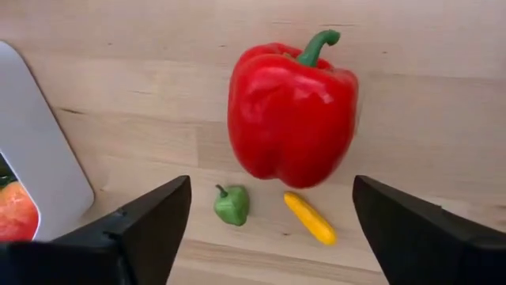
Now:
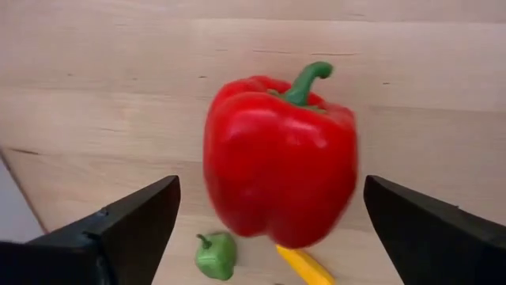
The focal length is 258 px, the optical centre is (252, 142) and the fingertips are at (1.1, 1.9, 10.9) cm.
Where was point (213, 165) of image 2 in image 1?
[235, 116]
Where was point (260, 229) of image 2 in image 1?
[273, 172]
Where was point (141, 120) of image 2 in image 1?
[168, 84]
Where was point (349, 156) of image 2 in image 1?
[348, 108]
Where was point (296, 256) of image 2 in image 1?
[301, 206]
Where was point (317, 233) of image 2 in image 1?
[319, 175]
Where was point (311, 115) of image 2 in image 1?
[318, 73]
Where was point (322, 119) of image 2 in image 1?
[328, 76]
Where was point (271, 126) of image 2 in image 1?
[285, 81]
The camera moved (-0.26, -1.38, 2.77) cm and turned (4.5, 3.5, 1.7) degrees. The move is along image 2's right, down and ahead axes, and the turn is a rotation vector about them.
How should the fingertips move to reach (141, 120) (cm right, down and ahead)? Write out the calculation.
Match in image 1: (168, 84)
Lens distortion: small, but the point shifts too little to triangulate reliably
Depth by eye ≈ 19.9 cm
Right of the camera = (x − centre x) × depth ÷ focal length = (141 − 252) × 19.9 ÷ 258 = -8.6 cm
Down from the camera = (y − centre y) × depth ÷ focal length = (120 − 142) × 19.9 ÷ 258 = -1.7 cm
From the fingertips = (right, down, depth) − fingertips = (-8.6, -1.7, 19.9) − (1.1, 1.9, 10.9) = (-9.7, -3.6, 9.0) cm
Would the fingertips close on that exact spot? no
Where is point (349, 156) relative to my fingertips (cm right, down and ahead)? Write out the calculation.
Match in image 1: (348, 108)
Lens distortion: small
With the camera's turn undone = (348, 108) rotated by (-4.5, -3.5, -1.7) degrees = (329, 126)
Disparity in y = 126 − 156 = -30 px
Pixels from centre = 126 − 142 = -16 px
Depth = (focal length × move down − pixels from centre × move ahead) ÷ disparity = (258 × (-1.38) − (-16) × 2.77) ÷ (-30) = (-356.04 − (-44.32)) ÷ (-30) = -311.72 ÷ (-30) = 10.4 cm
Right of the camera = (x − centre x) × depth ÷ focal length = (349 − 252) × 10.4 ÷ 258 = 3.9 cm
Down from the camera = (y − centre y) × depth ÷ focal length = (156 − 142) × 10.4 ÷ 258 = 0.6 cm
From the fingertips = (right, down, depth) − fingertips = (3.9, 0.6, 10.4) − (1.1, 1.9, 10.9) = (2.8, -1.3, -0.5) cm
Would the fingertips close on that exact spot? maybe
